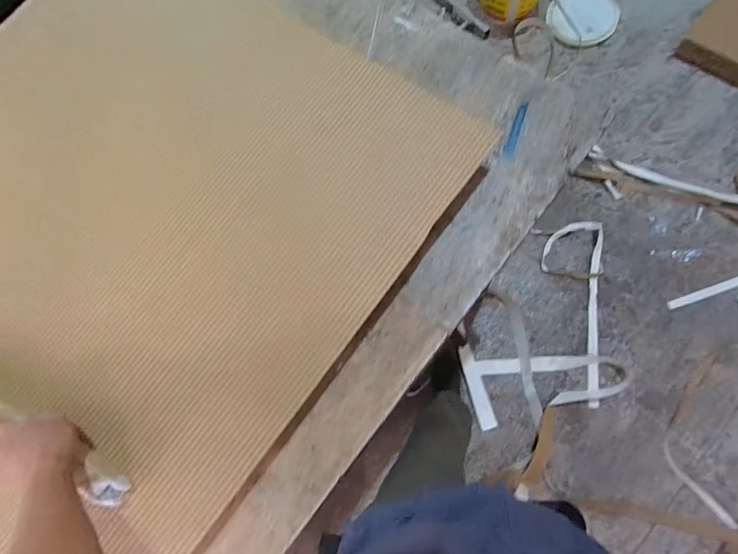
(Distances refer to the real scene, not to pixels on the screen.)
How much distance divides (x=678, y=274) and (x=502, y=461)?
3.007 feet

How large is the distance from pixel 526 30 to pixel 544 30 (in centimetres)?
8.0

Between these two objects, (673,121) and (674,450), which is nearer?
(674,450)

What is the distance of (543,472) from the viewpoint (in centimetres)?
124.2

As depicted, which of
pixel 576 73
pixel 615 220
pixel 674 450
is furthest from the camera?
pixel 576 73

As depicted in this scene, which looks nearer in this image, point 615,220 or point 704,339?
point 704,339

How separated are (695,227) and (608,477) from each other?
3.152ft

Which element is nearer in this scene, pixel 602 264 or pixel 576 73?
pixel 602 264

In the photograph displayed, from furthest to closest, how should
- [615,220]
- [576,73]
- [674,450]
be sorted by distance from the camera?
[576,73] > [615,220] > [674,450]

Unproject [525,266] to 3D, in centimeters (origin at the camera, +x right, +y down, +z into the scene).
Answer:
(59.8, -3.8, 142.2)

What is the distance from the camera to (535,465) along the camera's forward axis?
125.2cm

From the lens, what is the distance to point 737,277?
4.380ft

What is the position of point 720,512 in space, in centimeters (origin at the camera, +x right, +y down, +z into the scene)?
(112.6, 75.4, 113.8)

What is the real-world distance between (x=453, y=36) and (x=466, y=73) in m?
0.076

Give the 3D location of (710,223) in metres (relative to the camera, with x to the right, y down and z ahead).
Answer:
(1.263, -0.196, 1.356)

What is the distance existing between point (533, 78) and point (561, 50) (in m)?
1.235

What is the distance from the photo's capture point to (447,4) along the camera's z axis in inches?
66.43

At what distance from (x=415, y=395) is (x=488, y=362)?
11.69 inches

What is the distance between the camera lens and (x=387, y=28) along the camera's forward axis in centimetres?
71.0

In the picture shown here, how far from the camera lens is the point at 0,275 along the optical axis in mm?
746

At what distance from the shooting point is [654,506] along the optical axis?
1211 millimetres

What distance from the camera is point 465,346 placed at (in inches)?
54.26

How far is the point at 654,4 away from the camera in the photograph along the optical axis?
1.501 metres
